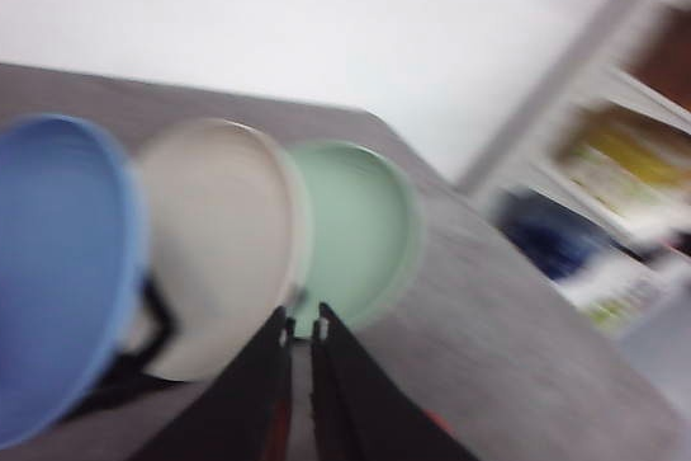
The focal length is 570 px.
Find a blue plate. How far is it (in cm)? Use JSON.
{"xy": [29, 236], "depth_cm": 39.7}
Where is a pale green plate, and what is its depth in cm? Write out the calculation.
Pixel: (363, 267)
Opposite edges: (354, 146), (357, 326)
Size in the image = √((357 - 354)² + (326 - 146)²) = 180 px
Physical size ≈ 18.5 cm
Depth = focal length × physical size / size in the image = 570 × 18.5 / 180 = 58.6 cm
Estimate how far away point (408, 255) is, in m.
0.532
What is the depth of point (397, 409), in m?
0.084
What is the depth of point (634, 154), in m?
1.586
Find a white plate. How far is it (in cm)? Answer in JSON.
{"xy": [225, 192], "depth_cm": 48.1}
